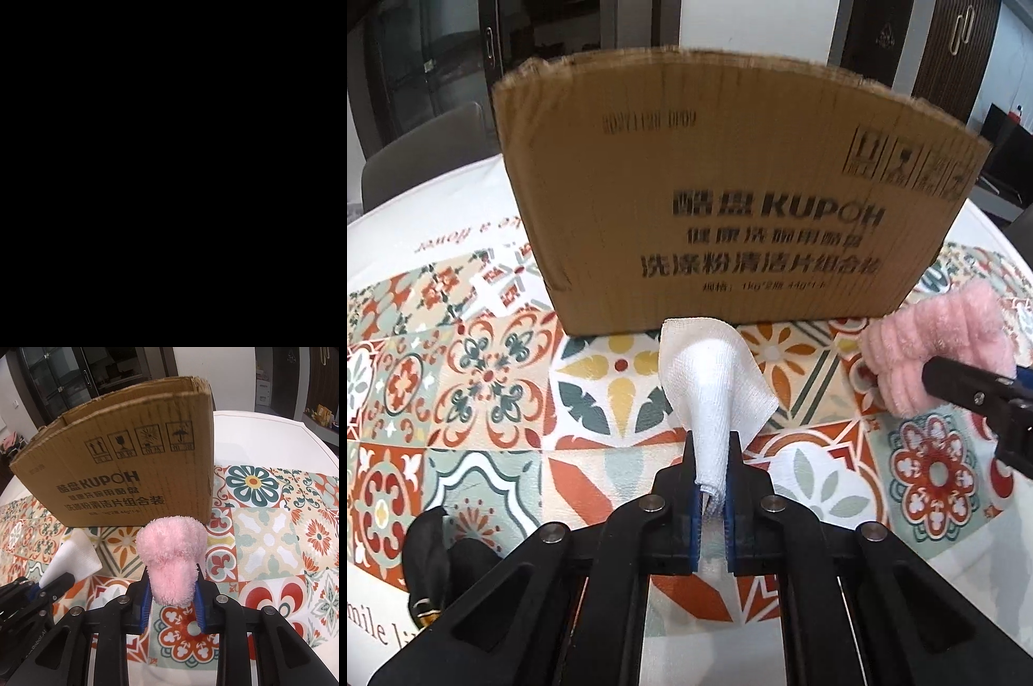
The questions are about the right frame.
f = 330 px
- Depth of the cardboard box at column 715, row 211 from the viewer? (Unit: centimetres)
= 12.9
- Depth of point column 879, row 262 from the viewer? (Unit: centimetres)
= 15.9
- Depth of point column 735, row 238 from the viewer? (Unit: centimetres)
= 14.2
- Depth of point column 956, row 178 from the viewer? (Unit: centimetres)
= 10.6
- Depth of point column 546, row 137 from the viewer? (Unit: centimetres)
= 9.1
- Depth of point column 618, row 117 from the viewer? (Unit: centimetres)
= 9.0
